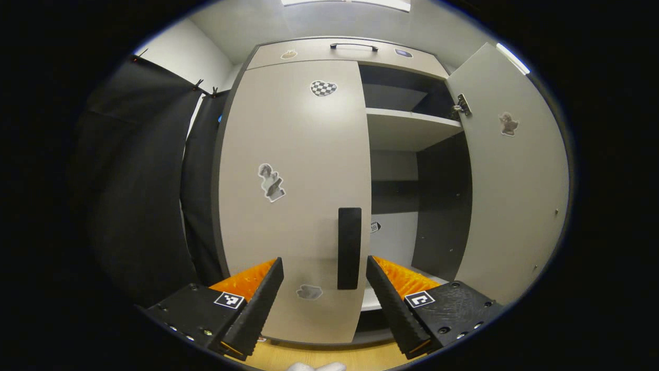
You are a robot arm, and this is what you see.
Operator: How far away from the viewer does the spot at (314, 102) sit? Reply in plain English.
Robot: From the viewpoint of this photo, the spot at (314, 102) is 25.4 cm away.
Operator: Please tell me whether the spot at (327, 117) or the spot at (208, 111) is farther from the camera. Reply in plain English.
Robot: Given the spot at (327, 117) and the spot at (208, 111), the farther one from the lens is the spot at (208, 111).
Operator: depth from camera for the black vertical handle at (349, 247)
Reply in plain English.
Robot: In camera coordinates, the black vertical handle at (349, 247) has a depth of 21.8 cm.
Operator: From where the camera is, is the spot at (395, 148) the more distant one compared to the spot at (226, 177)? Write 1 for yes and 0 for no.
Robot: 1
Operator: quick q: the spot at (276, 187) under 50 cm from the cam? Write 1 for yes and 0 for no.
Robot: 1
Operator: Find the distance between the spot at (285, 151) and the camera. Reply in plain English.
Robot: The depth at the spot at (285, 151) is 24.8 cm.
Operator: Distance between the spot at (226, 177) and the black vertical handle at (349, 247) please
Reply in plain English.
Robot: Taking depth into account, the spot at (226, 177) and the black vertical handle at (349, 247) are 23.2 cm apart.
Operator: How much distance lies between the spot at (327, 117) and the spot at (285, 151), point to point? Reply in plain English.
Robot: The direct distance between the spot at (327, 117) and the spot at (285, 151) works out to 9.4 cm.
